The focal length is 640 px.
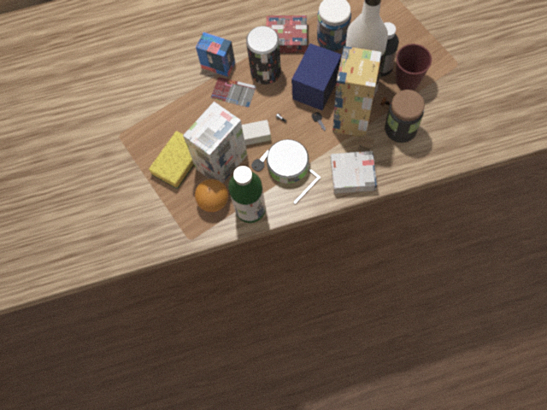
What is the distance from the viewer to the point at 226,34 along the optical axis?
1426 millimetres

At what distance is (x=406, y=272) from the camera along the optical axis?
1.901 m

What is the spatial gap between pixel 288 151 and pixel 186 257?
290 mm

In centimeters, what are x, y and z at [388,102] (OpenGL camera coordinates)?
(24.0, 21.3, -133.4)

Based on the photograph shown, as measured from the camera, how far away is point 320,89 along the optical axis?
1.274m

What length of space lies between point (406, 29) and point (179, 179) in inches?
23.62

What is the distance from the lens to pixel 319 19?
132.9 centimetres

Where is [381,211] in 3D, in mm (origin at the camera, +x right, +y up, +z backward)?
(334, -20, -1972)

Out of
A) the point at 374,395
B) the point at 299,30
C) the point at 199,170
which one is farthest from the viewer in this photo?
the point at 374,395

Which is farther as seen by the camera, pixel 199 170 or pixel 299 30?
pixel 299 30

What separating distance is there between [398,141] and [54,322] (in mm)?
1176

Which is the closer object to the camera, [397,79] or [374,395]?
[397,79]

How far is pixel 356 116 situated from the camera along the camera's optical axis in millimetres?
1247

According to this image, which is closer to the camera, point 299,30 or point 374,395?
point 299,30

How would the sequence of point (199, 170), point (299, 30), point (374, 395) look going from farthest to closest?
point (374, 395) > point (299, 30) > point (199, 170)

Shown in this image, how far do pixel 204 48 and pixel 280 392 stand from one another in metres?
0.984

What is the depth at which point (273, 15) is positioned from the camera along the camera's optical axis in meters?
1.402

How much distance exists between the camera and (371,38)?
1158 millimetres

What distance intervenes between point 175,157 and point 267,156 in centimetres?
18.4

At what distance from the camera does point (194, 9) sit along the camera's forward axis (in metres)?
1.453

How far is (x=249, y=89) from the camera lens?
137.3cm

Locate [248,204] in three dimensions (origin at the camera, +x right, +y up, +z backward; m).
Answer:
(-0.046, 0.001, -1.170)

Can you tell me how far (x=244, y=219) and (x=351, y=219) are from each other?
772 millimetres
